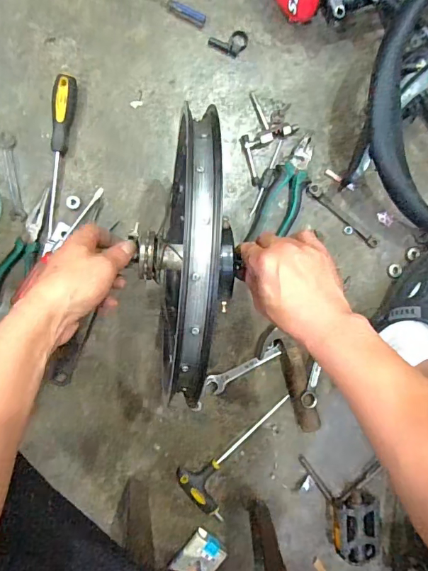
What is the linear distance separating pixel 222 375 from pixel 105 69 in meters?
0.474

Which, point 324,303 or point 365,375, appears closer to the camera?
point 365,375

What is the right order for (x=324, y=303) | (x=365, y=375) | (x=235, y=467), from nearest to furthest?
(x=365, y=375) < (x=324, y=303) < (x=235, y=467)

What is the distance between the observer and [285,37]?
0.627 m

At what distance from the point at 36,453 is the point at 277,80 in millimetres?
651

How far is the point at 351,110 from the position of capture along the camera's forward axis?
2.106ft

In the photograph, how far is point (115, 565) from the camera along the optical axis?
34.8 cm

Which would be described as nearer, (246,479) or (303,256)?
(303,256)

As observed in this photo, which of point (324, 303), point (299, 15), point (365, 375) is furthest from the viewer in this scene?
point (299, 15)

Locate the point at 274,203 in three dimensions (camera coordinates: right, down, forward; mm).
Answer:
(92, -124, 639)

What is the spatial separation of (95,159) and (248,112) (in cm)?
23.6

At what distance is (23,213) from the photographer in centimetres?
58.4

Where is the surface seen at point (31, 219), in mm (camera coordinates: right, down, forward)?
(-252, -91, 582)

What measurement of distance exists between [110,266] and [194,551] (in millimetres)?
480

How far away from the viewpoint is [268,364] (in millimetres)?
646

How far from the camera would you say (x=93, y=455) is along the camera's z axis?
2.029ft

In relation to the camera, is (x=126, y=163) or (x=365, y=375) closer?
(x=365, y=375)

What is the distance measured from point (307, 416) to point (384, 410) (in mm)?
351

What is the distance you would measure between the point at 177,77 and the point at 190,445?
54.8 cm

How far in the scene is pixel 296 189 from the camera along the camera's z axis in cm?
62.1

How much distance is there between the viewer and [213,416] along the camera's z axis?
647 mm

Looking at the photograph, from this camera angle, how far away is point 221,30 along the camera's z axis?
2.008ft

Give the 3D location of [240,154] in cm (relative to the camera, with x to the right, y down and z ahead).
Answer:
(4.0, -19.6, 62.8)
